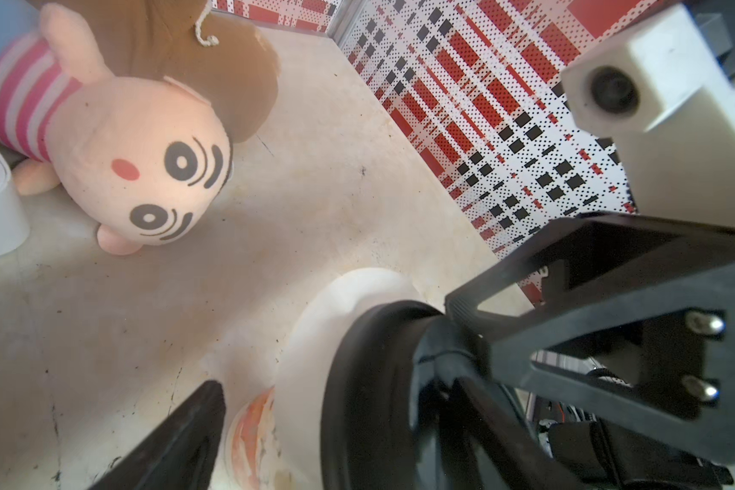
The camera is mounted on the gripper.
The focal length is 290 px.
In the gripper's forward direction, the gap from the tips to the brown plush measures 8.0 inches.
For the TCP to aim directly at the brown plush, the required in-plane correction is 5.8 inches to the left and 5.0 inches up.
